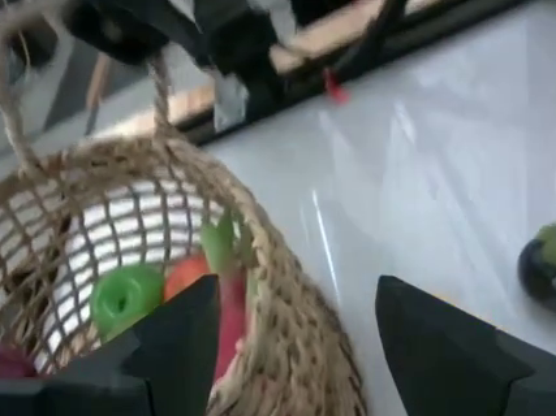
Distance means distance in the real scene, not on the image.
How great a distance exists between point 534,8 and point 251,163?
374 mm

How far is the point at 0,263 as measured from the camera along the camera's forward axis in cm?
36.0

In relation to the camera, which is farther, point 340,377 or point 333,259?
point 333,259

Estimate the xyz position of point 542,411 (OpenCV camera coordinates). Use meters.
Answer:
(0.033, 0.025, 0.053)

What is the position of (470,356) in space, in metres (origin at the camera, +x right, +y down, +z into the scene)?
(0.030, 0.023, 0.067)

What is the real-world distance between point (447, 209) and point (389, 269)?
0.255 ft

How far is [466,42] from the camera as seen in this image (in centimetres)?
51.2

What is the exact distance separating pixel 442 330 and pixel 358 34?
58.8cm

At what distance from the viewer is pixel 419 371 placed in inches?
3.26

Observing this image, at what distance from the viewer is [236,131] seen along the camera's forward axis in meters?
0.597

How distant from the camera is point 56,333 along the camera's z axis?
1.428 ft

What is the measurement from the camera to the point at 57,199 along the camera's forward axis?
1.202 feet

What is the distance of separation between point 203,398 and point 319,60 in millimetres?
559

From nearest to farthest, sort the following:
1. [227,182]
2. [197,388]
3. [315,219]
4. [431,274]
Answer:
[197,388] < [227,182] < [431,274] < [315,219]

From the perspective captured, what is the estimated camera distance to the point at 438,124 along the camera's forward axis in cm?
45.7

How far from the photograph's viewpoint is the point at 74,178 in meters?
0.347

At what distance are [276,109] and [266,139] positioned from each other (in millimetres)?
51

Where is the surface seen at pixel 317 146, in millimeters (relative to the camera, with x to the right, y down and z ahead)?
(46, -74, 514)

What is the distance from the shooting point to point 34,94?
3.377 m

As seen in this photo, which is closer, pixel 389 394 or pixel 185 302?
pixel 185 302

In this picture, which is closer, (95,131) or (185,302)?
(185,302)

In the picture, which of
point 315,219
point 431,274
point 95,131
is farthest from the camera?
point 95,131

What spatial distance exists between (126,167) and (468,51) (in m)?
0.409
